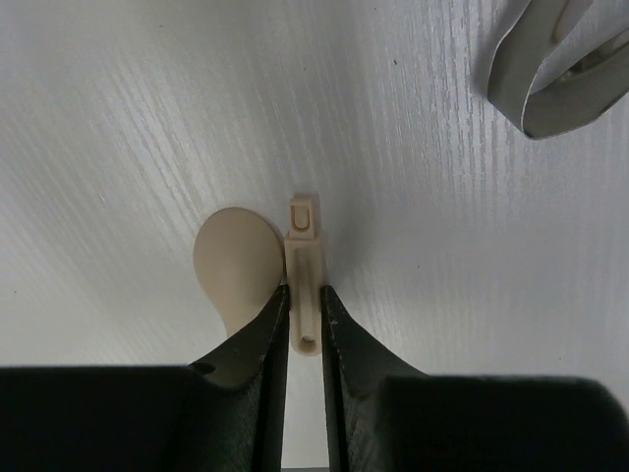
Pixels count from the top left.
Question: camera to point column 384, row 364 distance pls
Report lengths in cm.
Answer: I'd estimate 7.8 cm.

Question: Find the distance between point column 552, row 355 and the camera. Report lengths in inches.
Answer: That's 6.1 in.

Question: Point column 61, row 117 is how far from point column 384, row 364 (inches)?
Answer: That's roughly 4.9 in.

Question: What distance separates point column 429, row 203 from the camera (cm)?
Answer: 12.6 cm from the camera.

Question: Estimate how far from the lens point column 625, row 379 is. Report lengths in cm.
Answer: Looks like 15.6 cm.

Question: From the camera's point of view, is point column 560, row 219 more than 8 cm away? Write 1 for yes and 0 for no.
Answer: 1

